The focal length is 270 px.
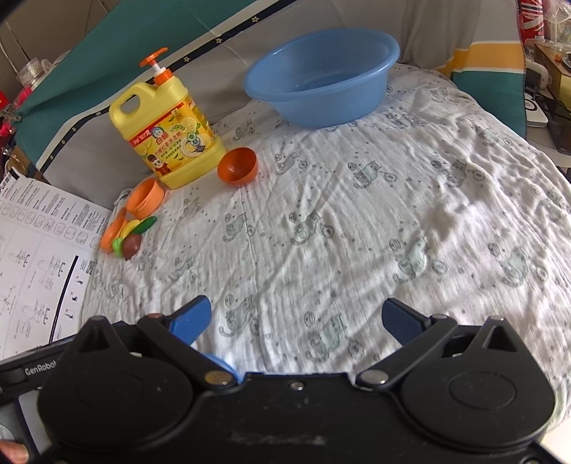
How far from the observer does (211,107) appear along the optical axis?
1.736 feet

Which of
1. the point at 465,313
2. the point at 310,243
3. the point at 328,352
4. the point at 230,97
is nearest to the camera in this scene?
the point at 465,313

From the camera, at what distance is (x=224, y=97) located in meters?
0.52

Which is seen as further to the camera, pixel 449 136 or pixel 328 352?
pixel 449 136

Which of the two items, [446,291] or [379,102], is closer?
[446,291]

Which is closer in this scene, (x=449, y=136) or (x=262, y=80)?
(x=449, y=136)

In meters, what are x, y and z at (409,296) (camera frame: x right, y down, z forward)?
(0.100, 0.053, 0.215)

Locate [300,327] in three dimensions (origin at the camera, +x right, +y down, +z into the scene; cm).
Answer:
(0.5, 8.7, 24.3)

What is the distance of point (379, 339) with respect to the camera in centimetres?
20.5

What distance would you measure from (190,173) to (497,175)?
19.74 inches

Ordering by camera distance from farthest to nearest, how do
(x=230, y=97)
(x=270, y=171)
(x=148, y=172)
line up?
(x=148, y=172), (x=230, y=97), (x=270, y=171)

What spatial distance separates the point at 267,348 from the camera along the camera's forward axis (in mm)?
242

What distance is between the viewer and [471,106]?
1.046ft

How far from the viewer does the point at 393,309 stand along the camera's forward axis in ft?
0.38

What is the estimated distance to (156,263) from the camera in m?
0.39

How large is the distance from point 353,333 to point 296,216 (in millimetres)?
161

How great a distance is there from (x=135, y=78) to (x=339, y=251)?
0.61 metres

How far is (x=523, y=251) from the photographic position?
7.27 inches

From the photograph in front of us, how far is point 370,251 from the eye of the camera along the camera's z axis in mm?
257

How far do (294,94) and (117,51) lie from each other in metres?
0.46

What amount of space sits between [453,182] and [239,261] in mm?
273

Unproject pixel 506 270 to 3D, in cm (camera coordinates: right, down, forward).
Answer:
(19.3, 3.2, 18.4)

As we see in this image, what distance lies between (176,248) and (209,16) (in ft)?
1.49
